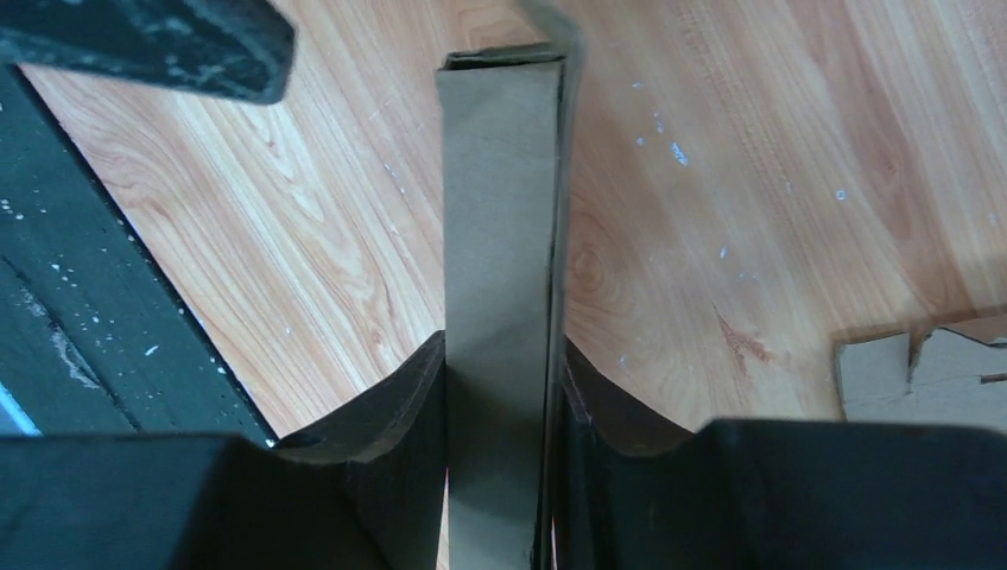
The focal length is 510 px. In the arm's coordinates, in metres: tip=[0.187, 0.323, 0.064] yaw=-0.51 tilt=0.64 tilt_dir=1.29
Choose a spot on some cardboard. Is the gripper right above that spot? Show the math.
Cardboard: at (505, 86)
Where the gripper would land: (506, 295)
Offset right in the picture: about 0.015 m
Offset up in the picture: about 0.066 m
Picture right, in the arm's axes = (cos(yaw), sin(yaw)) = (cos(-0.51), sin(-0.51)) = (0.873, -0.488)
Picture up, in the arm's axes = (-sin(yaw), cos(yaw)) = (0.488, 0.873)
Move = offset right * picture right + offset up * picture up = 0.015 * (0.873, -0.488) + 0.066 * (0.488, 0.873) = (0.045, 0.050) m
New position = tip + move = (0.187, 0.323) + (0.045, 0.050) = (0.232, 0.373) m
Distance to move = sqrt(0.045^2 + 0.050^2) = 0.067 m
Lined up (within 0.02 m)? 0.067 >= 0.02, so no
